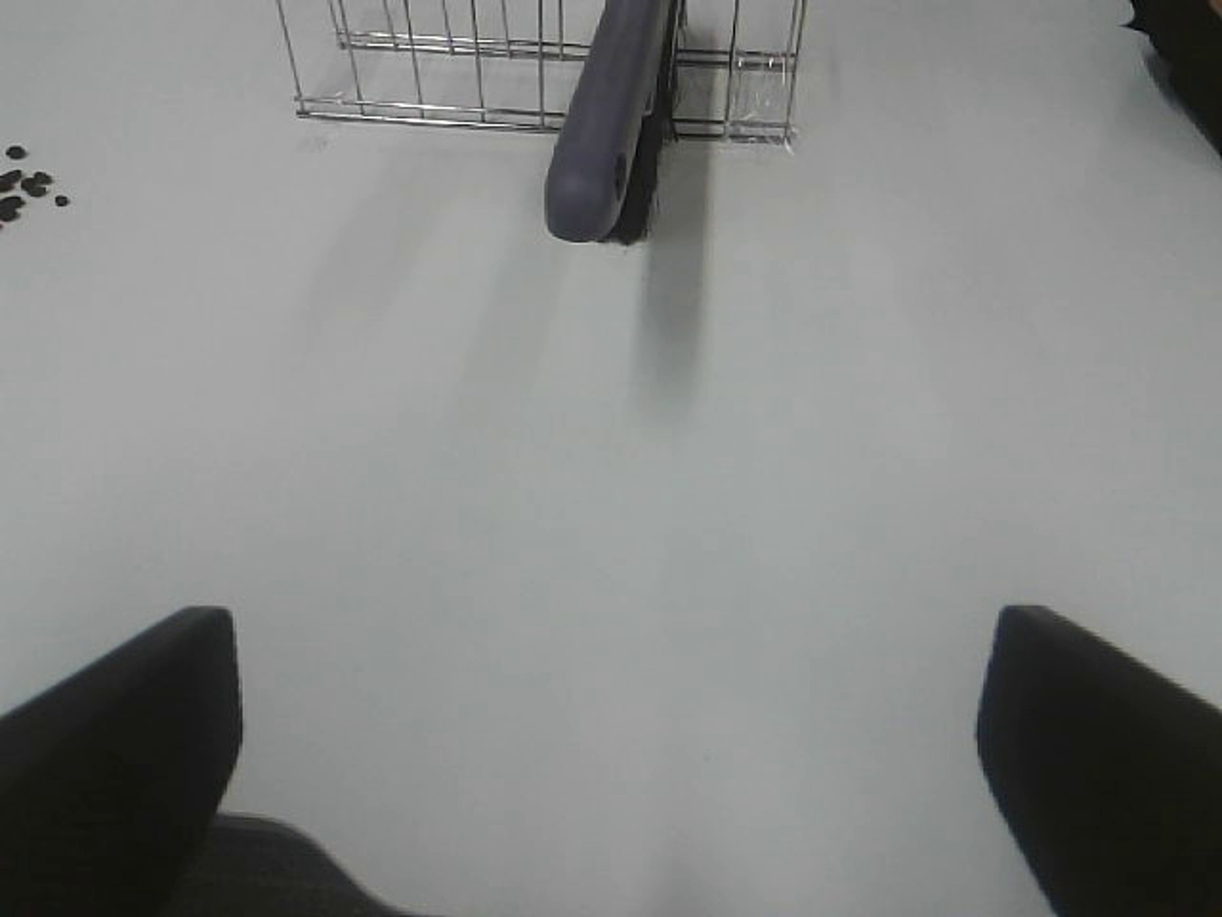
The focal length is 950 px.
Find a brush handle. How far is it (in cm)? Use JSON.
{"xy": [596, 148], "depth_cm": 34.4}
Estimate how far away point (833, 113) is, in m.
0.59
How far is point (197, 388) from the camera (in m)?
0.44
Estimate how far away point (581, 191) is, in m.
0.34
